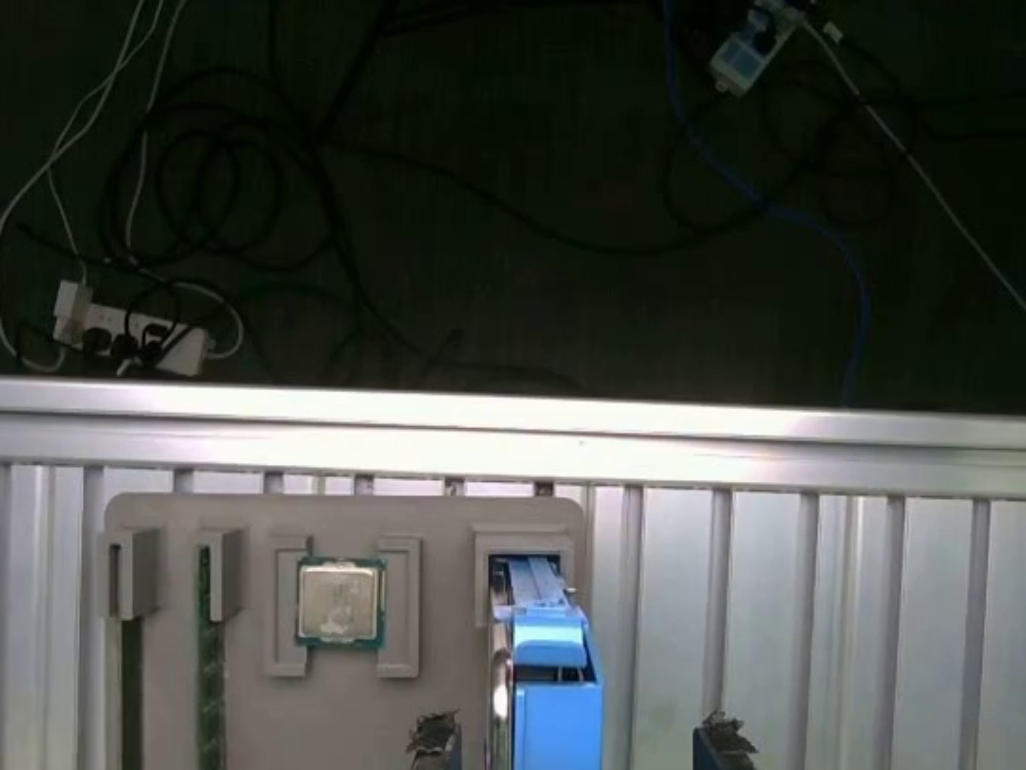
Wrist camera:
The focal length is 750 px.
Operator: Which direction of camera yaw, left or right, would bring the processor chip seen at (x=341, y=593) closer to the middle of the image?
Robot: left
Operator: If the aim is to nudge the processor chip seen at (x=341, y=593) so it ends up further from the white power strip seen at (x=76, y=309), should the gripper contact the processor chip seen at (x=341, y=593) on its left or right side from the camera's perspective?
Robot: left
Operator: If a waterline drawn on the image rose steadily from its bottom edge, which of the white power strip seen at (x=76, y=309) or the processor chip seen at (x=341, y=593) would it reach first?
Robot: the processor chip
